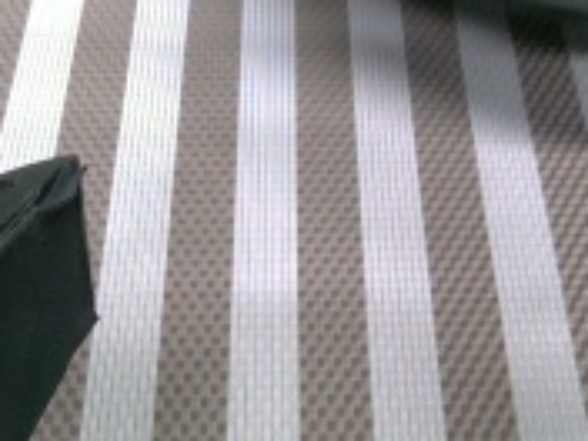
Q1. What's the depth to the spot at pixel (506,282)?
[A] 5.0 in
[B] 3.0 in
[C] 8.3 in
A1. A

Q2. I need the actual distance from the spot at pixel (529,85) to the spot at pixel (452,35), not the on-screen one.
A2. 0.8 in

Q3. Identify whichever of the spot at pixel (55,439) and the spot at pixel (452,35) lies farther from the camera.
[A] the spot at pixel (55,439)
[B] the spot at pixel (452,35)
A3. B

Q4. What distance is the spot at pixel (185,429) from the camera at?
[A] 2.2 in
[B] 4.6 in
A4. B

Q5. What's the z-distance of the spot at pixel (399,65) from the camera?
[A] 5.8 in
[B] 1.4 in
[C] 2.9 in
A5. A

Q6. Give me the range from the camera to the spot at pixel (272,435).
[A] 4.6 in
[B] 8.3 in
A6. A

